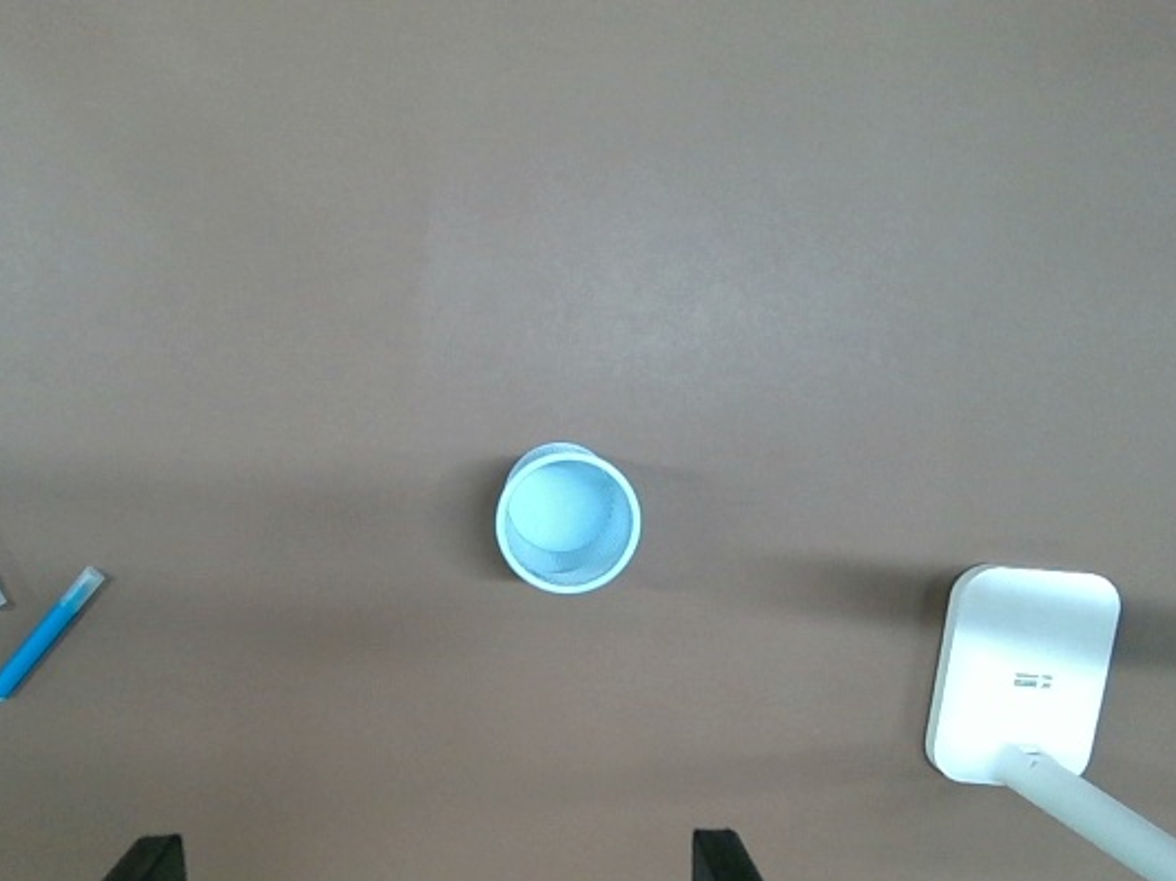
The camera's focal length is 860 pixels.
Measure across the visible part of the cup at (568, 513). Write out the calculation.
True size ~ 9.5 cm
Opposite edges: (568, 443), (568, 592)
Size in the image = 592 - 443 = 149 px
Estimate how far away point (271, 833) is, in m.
0.681
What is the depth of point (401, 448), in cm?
62.3
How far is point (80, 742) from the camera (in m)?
0.670
